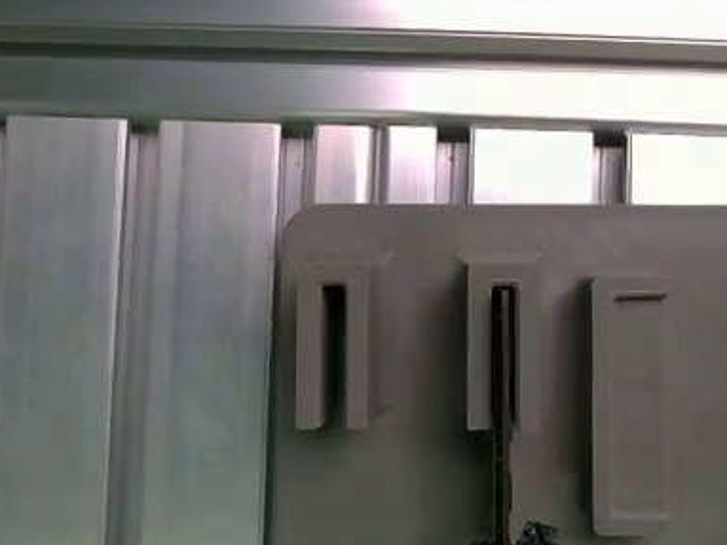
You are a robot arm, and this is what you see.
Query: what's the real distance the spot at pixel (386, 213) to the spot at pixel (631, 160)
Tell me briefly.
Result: Estimated: 6.3 cm.
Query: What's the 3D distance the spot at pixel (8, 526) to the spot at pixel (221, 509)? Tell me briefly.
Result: Roughly 5.3 cm.
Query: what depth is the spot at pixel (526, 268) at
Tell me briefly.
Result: Depth: 17.0 cm.
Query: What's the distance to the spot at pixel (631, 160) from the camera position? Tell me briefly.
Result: The spot at pixel (631, 160) sits about 18.2 cm away.
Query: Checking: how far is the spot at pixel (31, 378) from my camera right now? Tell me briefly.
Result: Estimated at 19.8 cm.
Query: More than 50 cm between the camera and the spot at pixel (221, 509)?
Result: No
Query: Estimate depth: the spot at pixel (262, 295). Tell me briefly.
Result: Around 19.1 cm.
